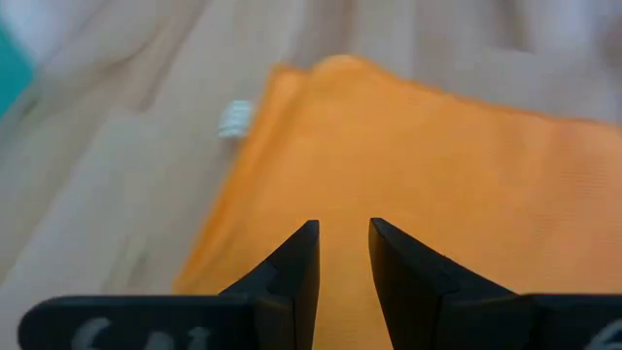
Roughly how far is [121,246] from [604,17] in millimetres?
374

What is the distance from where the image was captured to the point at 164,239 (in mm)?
150

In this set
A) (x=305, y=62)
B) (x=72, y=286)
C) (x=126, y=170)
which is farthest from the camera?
(x=305, y=62)

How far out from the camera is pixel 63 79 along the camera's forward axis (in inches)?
7.71

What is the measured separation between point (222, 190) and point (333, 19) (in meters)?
0.16

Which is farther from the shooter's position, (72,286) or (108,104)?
(108,104)

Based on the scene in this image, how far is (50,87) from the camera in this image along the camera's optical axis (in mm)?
192

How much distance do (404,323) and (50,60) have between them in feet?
0.84

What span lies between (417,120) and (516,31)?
0.13 meters

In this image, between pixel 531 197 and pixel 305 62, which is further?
pixel 305 62

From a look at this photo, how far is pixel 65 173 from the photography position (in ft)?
0.54

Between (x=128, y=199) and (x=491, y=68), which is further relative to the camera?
(x=491, y=68)

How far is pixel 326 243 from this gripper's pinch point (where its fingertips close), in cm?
4.2

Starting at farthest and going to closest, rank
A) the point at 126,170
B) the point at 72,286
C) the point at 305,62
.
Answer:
1. the point at 305,62
2. the point at 126,170
3. the point at 72,286

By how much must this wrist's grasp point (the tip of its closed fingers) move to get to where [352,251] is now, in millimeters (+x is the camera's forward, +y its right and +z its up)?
(39, 8, -15)

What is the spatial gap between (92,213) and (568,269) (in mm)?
234

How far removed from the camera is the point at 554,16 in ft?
0.81

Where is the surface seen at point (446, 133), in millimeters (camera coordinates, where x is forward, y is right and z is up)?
(183, 77, 26)

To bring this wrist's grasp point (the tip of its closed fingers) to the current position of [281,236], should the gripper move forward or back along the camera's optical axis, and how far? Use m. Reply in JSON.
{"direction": "forward", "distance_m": 0.041}

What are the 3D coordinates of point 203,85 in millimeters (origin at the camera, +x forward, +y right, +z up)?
(198, -70, 59)

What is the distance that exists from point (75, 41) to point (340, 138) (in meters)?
0.19

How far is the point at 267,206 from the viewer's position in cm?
15.9

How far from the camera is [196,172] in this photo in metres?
0.17

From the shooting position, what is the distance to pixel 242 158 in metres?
0.17

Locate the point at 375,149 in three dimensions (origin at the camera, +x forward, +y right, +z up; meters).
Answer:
(0.177, 0.034, 0.017)

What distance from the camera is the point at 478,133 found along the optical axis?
184 millimetres

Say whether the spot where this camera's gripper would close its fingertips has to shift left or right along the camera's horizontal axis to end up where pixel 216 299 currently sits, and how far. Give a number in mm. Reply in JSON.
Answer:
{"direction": "left", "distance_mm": 21}
